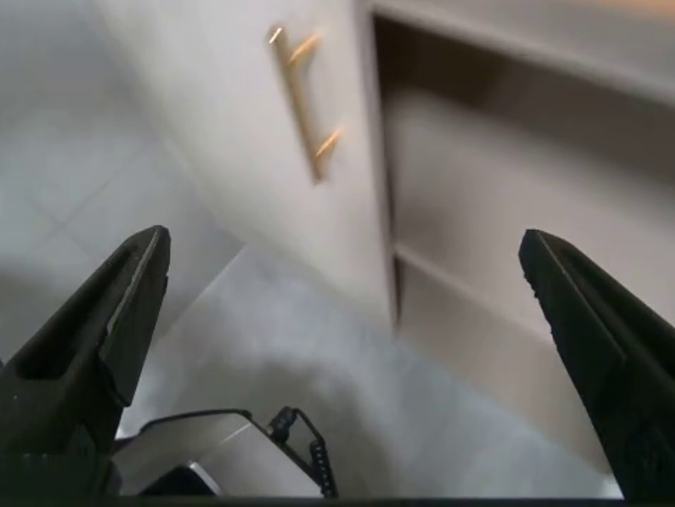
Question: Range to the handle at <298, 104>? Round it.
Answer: Roughly 37 cm

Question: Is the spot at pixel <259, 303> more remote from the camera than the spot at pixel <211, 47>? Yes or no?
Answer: Yes

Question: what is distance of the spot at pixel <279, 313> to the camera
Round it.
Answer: Roughly 94 cm

